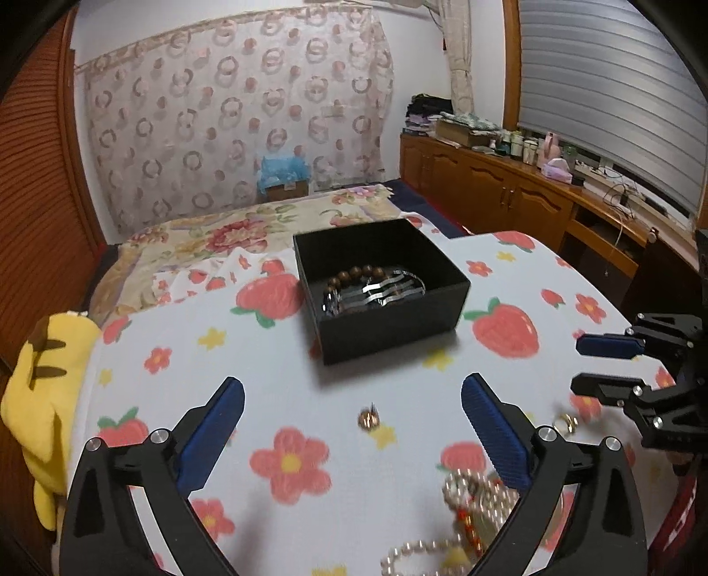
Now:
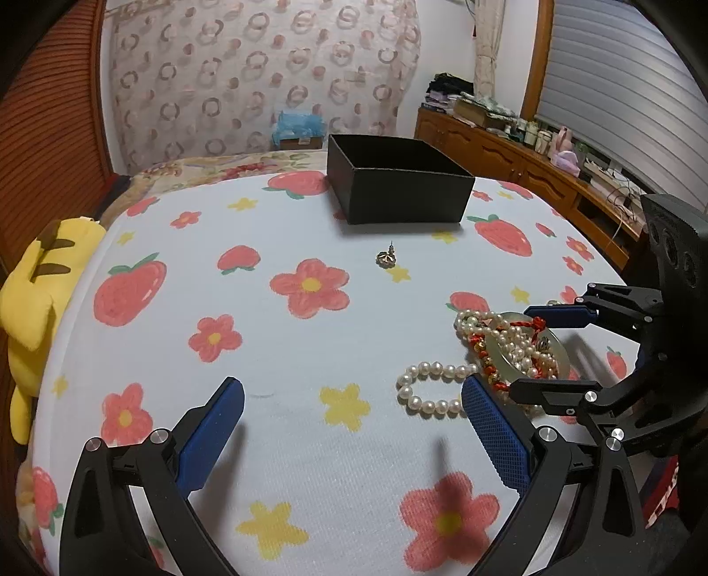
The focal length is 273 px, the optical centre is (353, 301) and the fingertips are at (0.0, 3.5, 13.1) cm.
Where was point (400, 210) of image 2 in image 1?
[383, 341]
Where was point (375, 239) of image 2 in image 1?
[357, 387]
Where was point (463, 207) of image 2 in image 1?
[458, 311]
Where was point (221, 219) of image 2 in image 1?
[192, 362]
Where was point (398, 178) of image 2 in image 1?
[374, 315]
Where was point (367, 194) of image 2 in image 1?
[340, 336]
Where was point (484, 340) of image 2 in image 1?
[470, 517]
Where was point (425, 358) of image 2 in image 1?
[408, 539]
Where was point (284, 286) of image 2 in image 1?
[265, 467]
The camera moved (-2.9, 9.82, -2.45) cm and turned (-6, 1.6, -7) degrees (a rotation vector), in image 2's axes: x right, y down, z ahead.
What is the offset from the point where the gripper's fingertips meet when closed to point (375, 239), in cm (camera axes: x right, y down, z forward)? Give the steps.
Match in image 1: (357, 387)
Lens distortion: small
Corrected for the turn = (357, 387) rotated by (6, -1.6, 7) degrees = (341, 356)
Parallax in y = 356 - 239 = 117 px
Pixels from centre = 356 - 301 = 55 px
Depth = (focal length * move down - pixels from centre * move ahead) / parallax = (273 * 9.82 - 55 * (-2.45)) / 117 = (2680.86 - (-134.75)) / 117 = 2815.61 / 117 = 24.1 cm
Right of the camera = (x - centre x) * depth / focal length = (375 - 353) * 24.1 / 273 = 1.9 cm
Down from the camera = (y - centre y) * depth / focal length = (239 - 301) * 24.1 / 273 = -5.5 cm
From the fingertips = (right, down, depth) - fingertips = (1.9, -5.5, 24.1) - (0.0, 3.5, 13.1) = (1.9, -9.0, 11.0) cm
Between the fingers? no
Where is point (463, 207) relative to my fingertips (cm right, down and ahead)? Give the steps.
Match in image 1: (458, 311)
Lens distortion: too large to triangulate
Estimated depth ~ 25.8 cm
Right of the camera ~ 11.5 cm
Down from the camera ~ -9.9 cm
From the fingertips = (right, down, depth) - fingertips = (11.5, -9.9, 25.8) - (0.0, 3.5, 13.1) = (11.5, -13.4, 12.7) cm
Between the fingers? no
